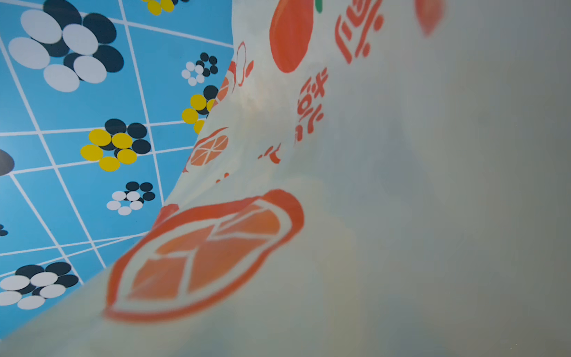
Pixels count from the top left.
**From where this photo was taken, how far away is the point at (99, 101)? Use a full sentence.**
Relative to the camera, the point at (99, 101) sits at a depth of 38.9 cm.

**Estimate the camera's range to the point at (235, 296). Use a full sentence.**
The depth at the point at (235, 296) is 6.8 cm.

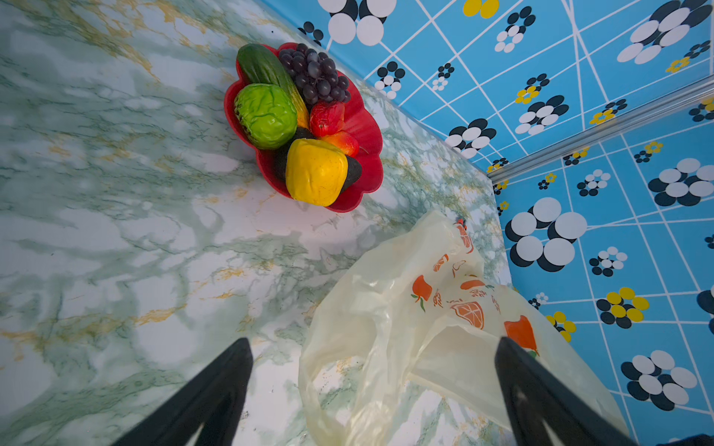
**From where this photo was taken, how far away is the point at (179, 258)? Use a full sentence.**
Relative to the camera, the point at (179, 258) sits at a depth of 25.5 cm.

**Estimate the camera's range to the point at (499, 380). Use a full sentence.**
The depth at the point at (499, 380) is 8.8 cm.

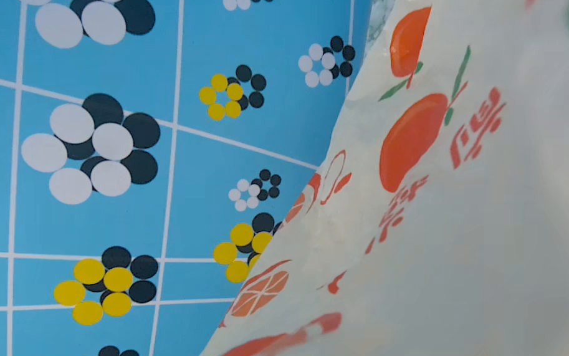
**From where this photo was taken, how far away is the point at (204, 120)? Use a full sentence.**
Relative to the camera, the point at (204, 120) sits at a depth of 50.3 cm.

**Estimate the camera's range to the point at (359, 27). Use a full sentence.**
The depth at the point at (359, 27) is 52.8 cm.

